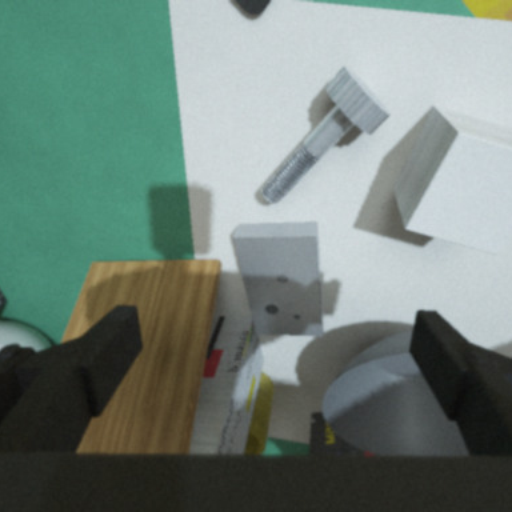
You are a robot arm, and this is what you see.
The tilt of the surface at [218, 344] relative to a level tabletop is 90 deg.
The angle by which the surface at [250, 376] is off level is 90 deg.
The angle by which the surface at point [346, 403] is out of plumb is 37 deg.
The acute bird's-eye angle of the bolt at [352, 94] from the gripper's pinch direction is 51 deg.
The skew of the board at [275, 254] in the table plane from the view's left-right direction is 81 deg.
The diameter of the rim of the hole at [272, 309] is 9 mm.
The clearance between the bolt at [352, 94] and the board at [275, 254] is 20 mm.
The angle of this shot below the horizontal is 52 deg.
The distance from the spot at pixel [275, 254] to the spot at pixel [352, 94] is 97 mm.
